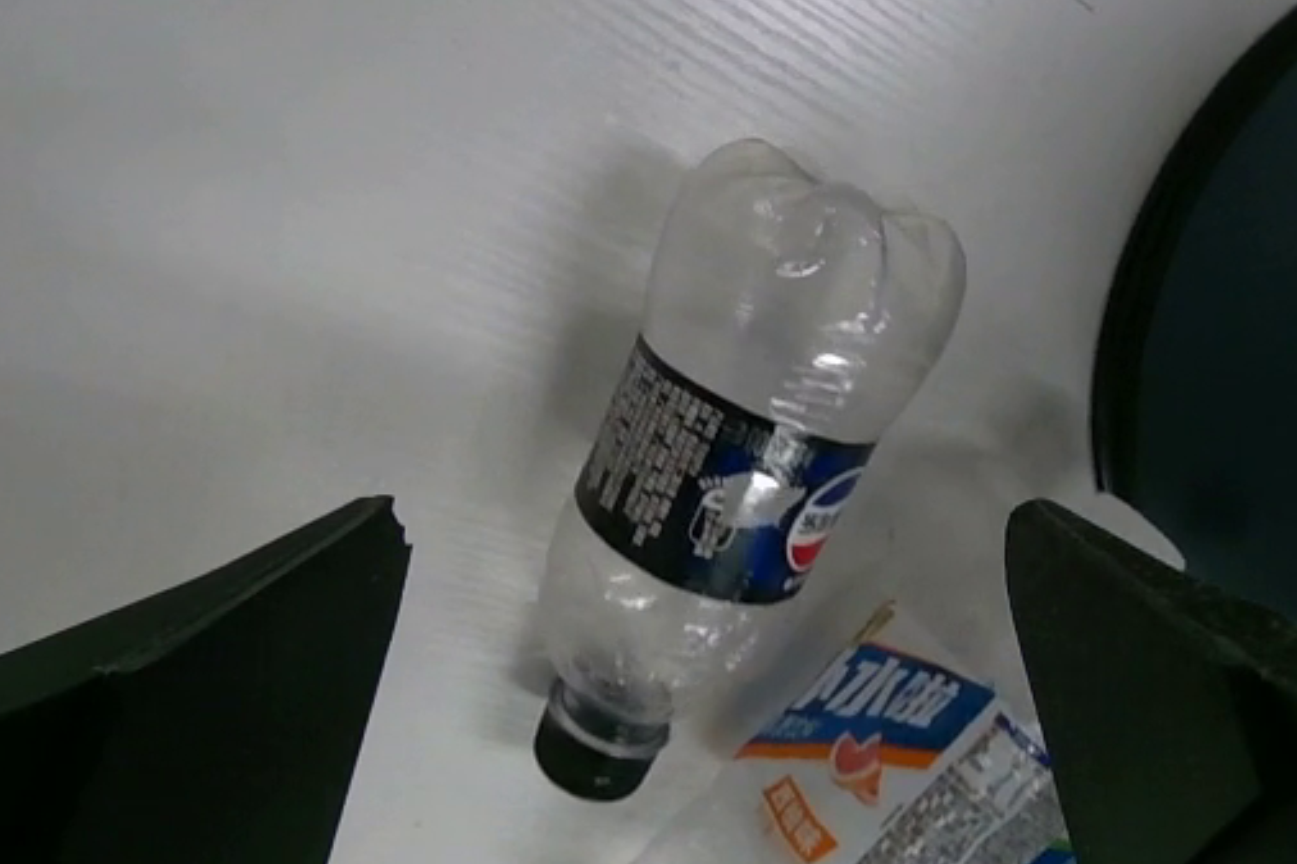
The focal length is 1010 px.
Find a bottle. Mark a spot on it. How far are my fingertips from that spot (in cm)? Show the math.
Where the fingertips would meet: pixel (701, 518), depth ≈ 14.9 cm
Bottle: pixel (803, 303), depth ≈ 19.2 cm
Forward = object depth − fingertip depth = 19.2 − 14.9 = 4.3 cm
Right of the fingertips ≈ 1.8 cm
Down from the fingertips ≈ -3.6 cm
Straight-line distance = √(forward² + right² + down²) = √(4.3² + 1.8² + (-3.6)²) = 5.9 cm
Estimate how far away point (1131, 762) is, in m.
0.104
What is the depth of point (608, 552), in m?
0.208
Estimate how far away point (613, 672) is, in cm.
21.7
